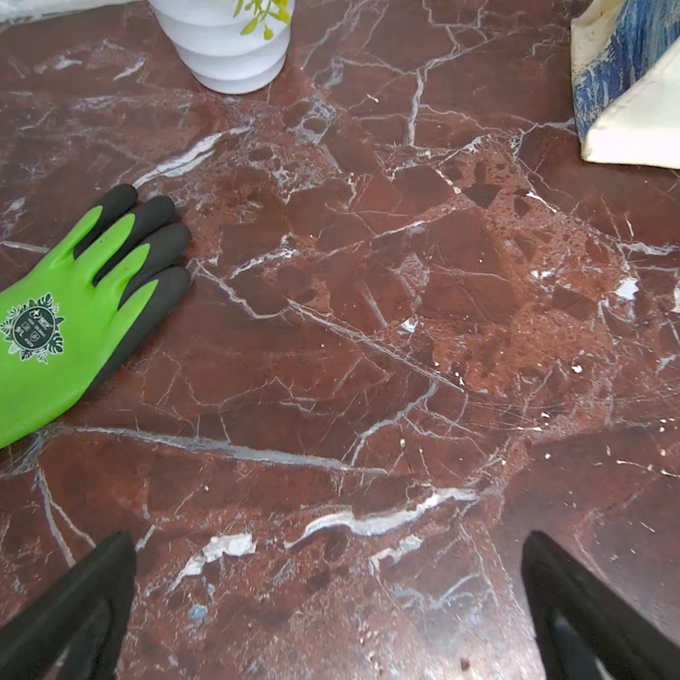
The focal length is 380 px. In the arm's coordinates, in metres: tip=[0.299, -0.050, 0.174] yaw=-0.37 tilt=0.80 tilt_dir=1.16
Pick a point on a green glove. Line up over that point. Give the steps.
Green glove: at (24, 346)
Going straight down, the gripper lands at: (321, 507)
Error right in the image ≈ -0.198 m
Error up in the image ≈ 0.096 m
Image right, in the arm's axes = (cos(yaw), sin(yaw)) = (cos(-0.37), sin(-0.37)) = (0.932, -0.362)
Image up, in the arm's axes = (-sin(yaw), cos(yaw)) = (0.362, 0.932)
Move = error right × image right + error up × image up = -0.198 × (0.932, -0.362) + 0.096 × (0.362, 0.932) = (-0.150, 0.161) m
New position = tip + move = (0.299, -0.050) + (-0.150, 0.161) = (0.149, 0.111) m
Length of the move = √((-0.150)² + 0.161²) = 0.220 m
Already lined up (within 0.02 m)? 0.220 ≥ 0.02, so no
